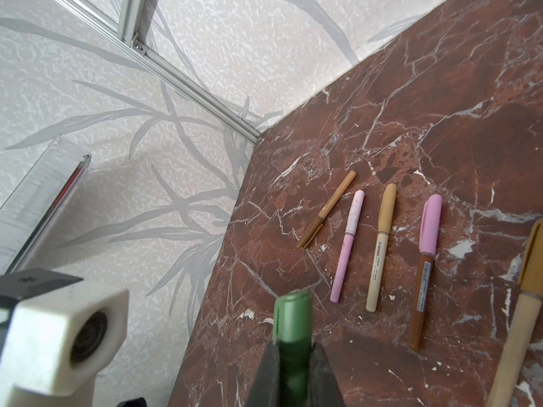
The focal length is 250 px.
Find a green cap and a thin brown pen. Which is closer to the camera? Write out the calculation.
Green cap: at (292, 318), depth ≈ 8.8 cm
Thin brown pen: at (329, 208), depth ≈ 37.5 cm
Depths: 8.8 < 37.5
Closer to the camera: green cap
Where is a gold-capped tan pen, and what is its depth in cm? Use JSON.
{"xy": [524, 314], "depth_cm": 17.2}
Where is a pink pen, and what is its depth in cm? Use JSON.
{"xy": [347, 245], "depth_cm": 31.7}
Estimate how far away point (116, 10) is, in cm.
56.6
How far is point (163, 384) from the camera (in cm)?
58.8
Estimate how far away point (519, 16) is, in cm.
27.4
